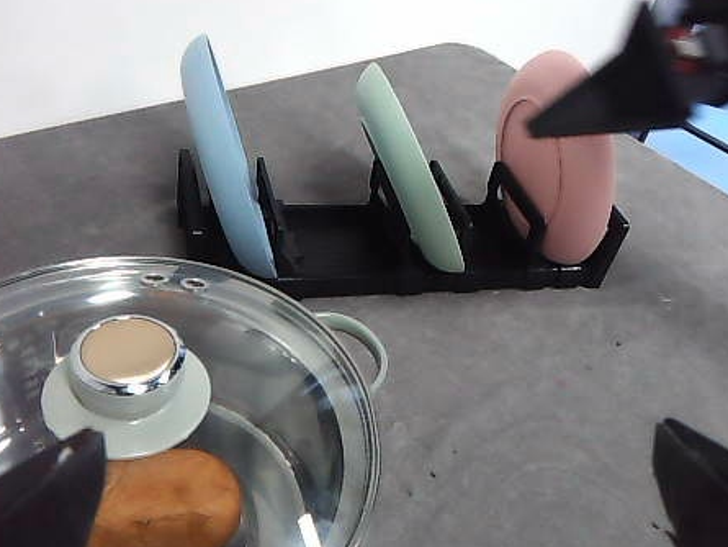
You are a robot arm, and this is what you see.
Operator: What is the depth value of the surface at column 139, row 483, in centimetres? Roughly is fine.
Robot: 38
Operator: Quick one: depth of the pink plate near column 563, row 176, in centimetres? Roughly is fine.
Robot: 63
Operator: Say which is more distant from the camera: the potato near column 166, row 506 or the surface at column 46, row 58.
Robot: surface at column 46, row 58
Operator: How far from the camera would you say the surface at column 627, row 248 is, in centimetres? Roughly is fine.
Robot: 81
Operator: How far away does the surface at column 473, row 18 sit from the point where this was shot, in centimetres? Roughly is fine.
Robot: 121
Operator: What's the straight distance from the surface at column 529, row 352 over to the potato near column 166, row 506, in centimetres? Roughly is fine.
Robot: 37
Operator: The surface at column 452, row 384 or the surface at column 275, row 67, farther from camera?
Robot: surface at column 275, row 67
Operator: distance camera the surface at column 529, row 352
Measure in centimetres. Roughly is fine.
Robot: 66
